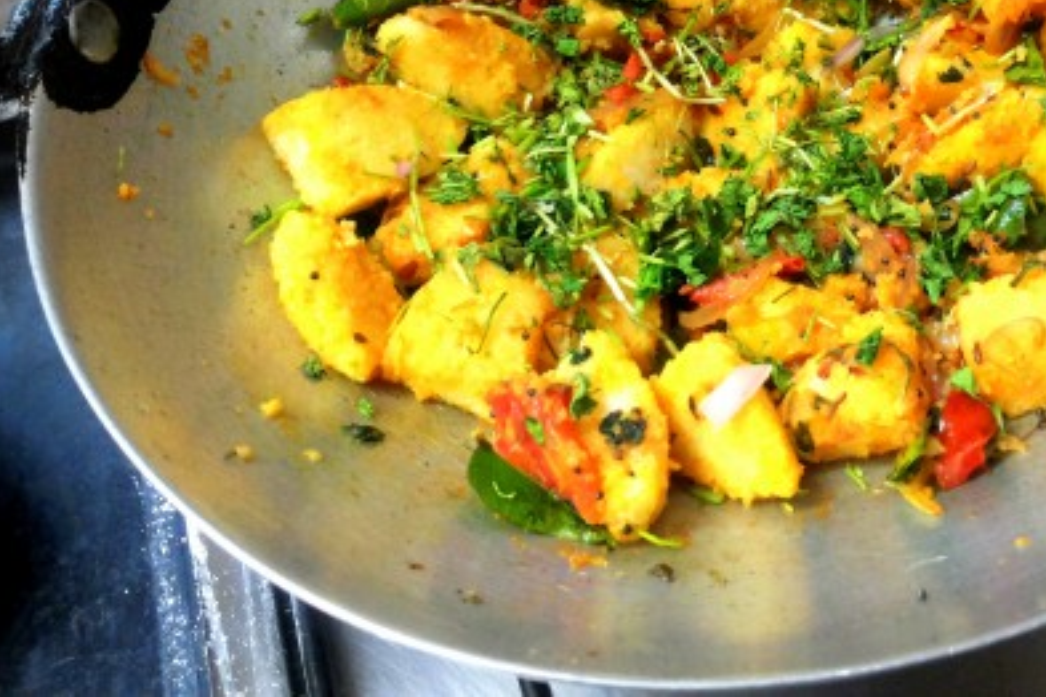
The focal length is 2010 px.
What is the depth separation between the tomato piece seen at (546, 445) and the spot at (637, 3), the farther of the two? Use inches. Answer: 3.4
Need depth of the fried potato cube seen at (621, 432) from the camera. Use inches. Answer: 16.0
whats closer to the camera the spot at (163, 413) or the spot at (823, 235) Answer: spot at (163, 413)
